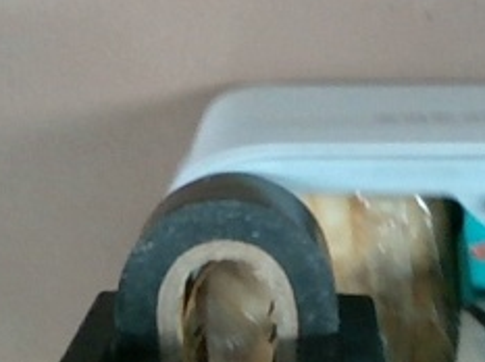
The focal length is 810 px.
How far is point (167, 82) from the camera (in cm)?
27.2
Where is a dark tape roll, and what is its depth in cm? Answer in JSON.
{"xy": [242, 221], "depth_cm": 13.6}
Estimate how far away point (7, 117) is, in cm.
27.2
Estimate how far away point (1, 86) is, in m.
0.271
